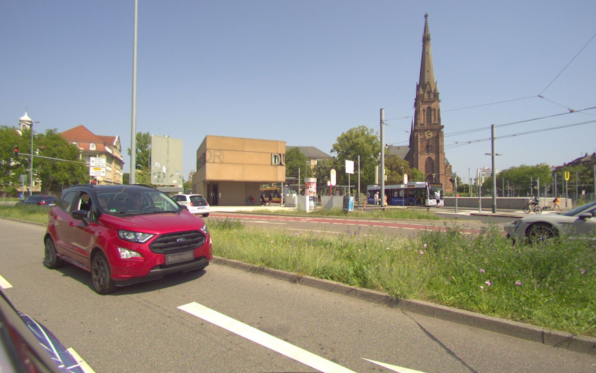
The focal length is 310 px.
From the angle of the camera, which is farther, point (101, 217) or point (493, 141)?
point (493, 141)

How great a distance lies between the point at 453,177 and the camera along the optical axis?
27308 mm

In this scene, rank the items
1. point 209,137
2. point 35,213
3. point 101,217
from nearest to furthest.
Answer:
1. point 101,217
2. point 35,213
3. point 209,137

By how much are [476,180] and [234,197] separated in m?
25.8

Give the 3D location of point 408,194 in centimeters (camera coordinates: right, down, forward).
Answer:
(1415, 111, 3827)

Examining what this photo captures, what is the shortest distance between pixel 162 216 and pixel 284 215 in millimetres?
15956

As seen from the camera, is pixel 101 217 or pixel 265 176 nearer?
pixel 101 217

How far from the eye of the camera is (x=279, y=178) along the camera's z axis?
1427 inches

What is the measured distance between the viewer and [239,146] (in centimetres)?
3461

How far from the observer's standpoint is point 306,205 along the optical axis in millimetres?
22008

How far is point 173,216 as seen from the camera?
5.23 metres

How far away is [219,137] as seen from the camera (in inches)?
1333

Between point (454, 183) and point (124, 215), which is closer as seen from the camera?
point (124, 215)

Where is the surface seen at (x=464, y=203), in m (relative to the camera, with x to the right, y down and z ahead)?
(23.32, 2.38, 42.25)

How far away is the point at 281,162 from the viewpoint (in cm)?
3638

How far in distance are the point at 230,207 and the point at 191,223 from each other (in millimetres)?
31673

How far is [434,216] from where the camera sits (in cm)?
1703

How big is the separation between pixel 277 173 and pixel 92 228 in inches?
1239

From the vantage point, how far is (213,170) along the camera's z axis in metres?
33.5

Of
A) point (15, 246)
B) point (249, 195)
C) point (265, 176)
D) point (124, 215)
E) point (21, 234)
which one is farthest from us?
point (249, 195)

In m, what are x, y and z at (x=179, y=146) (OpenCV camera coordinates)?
(-4.06, -1.34, 11.06)

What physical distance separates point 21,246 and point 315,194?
21122 mm

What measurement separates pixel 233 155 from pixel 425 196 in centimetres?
2274
